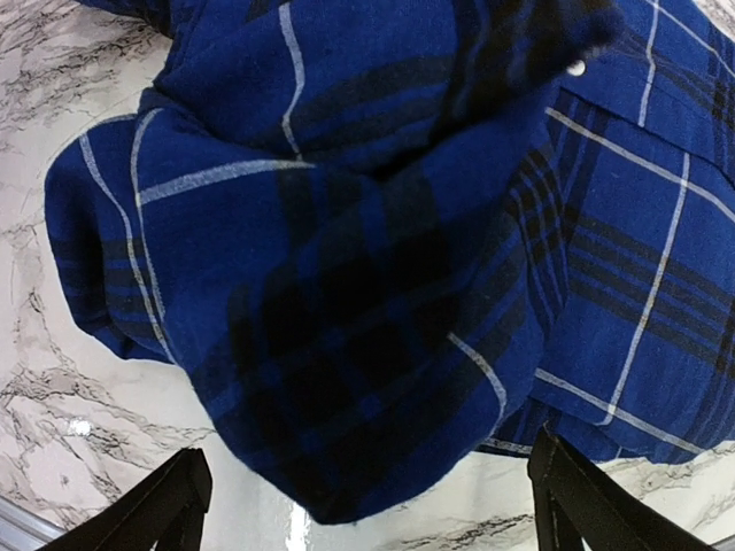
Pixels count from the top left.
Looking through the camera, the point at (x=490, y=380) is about 8cm away.
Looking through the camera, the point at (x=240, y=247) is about 7cm away.
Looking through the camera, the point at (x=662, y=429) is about 12cm away.
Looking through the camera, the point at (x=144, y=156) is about 8cm away.
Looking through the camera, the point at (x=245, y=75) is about 9cm away.
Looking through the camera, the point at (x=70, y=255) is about 11cm away.
